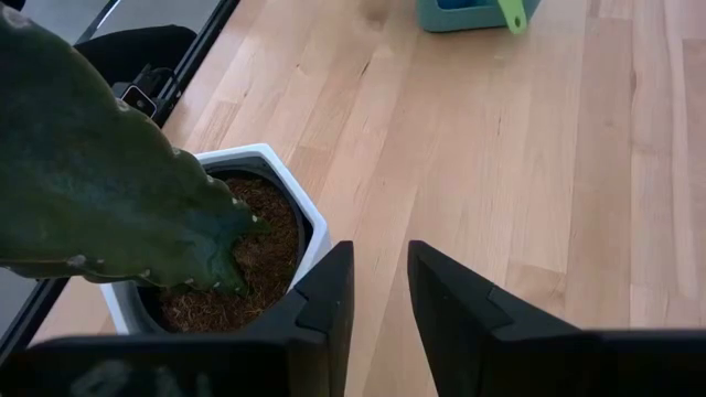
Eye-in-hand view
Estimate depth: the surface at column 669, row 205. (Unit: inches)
About 12.2 in
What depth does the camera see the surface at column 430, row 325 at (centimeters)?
About 8.5 cm
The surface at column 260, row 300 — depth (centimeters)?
About 20.3 cm
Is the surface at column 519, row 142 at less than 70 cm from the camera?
Yep
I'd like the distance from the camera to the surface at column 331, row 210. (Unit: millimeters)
About 357 mm
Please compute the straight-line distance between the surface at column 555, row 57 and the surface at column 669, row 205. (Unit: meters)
About 0.194 m
